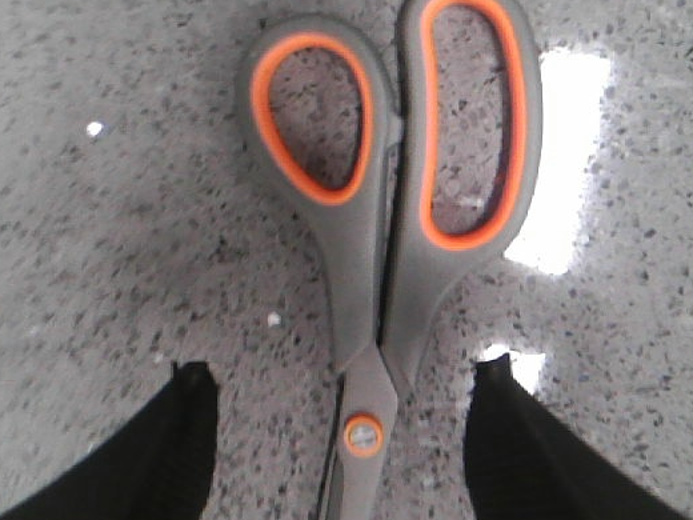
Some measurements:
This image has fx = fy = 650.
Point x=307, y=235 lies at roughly 0.182 m from the camera.
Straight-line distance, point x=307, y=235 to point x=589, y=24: 0.091 m.
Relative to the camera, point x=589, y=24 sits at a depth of 0.165 m.
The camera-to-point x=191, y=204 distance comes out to 0.183 m.
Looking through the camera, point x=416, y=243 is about 0.168 m away.
